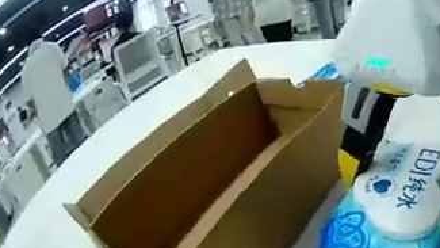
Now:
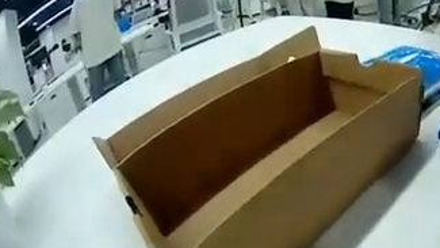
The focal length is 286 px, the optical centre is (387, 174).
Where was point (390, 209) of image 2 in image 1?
hidden
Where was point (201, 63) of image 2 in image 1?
[151, 110]
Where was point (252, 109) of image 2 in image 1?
[202, 149]
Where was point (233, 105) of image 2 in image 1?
[183, 149]
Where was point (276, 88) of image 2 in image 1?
[221, 125]
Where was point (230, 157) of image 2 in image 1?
[191, 199]
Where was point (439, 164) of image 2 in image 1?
hidden
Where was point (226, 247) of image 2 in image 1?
out of view
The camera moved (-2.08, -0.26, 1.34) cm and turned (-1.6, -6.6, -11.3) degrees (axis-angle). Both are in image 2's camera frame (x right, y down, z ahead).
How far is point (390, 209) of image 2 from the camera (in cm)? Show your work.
In image 1: hidden, so can't triangulate
Estimated depth ≈ 26.9 cm
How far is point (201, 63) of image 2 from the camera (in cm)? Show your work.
In image 1: (151, 110)
Lens distortion: too large to triangulate
Estimated depth ≈ 62.0 cm
